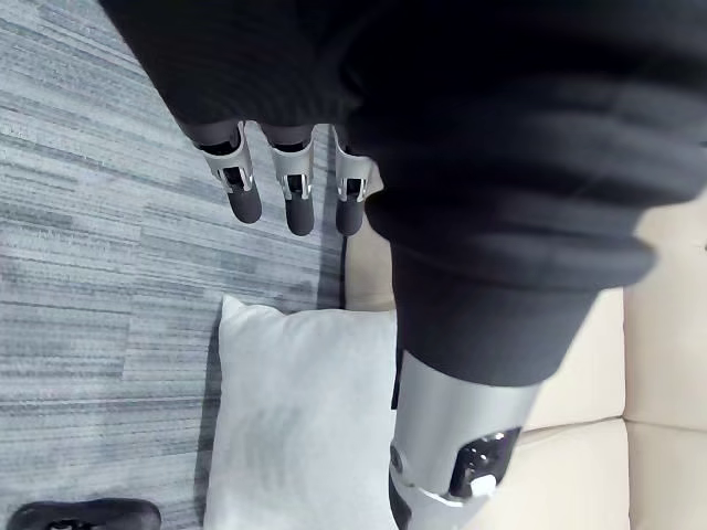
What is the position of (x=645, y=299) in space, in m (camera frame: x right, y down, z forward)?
(0.541, 0.047, 0.637)

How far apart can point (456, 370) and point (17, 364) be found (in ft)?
1.91

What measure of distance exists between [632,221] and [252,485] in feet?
1.79

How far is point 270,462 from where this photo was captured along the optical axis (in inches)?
17.93

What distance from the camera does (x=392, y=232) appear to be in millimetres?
74

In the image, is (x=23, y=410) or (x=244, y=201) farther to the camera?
(x=23, y=410)

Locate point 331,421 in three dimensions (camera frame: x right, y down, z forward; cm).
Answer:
(-3.8, 18.2, 41.7)

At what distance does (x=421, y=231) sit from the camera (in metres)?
0.07

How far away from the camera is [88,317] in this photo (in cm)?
46.5

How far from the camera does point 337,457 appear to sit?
1.333ft

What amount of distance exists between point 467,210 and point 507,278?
15 mm

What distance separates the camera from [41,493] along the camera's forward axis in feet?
1.38

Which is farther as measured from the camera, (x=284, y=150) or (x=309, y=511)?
(x=309, y=511)

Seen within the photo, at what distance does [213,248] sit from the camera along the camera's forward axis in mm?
562

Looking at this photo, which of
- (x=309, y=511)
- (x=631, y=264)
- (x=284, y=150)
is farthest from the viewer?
(x=309, y=511)

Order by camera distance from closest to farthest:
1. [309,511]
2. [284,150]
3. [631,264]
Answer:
1. [631,264]
2. [284,150]
3. [309,511]

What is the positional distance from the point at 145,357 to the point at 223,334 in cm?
11.0

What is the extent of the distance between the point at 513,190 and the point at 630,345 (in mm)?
776

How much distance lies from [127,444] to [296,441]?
0.25m

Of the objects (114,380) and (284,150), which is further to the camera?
(114,380)

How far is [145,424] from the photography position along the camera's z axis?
482 mm

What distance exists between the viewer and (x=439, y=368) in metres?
0.08

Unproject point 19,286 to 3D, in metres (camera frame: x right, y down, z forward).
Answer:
(-0.441, 0.015, 0.428)
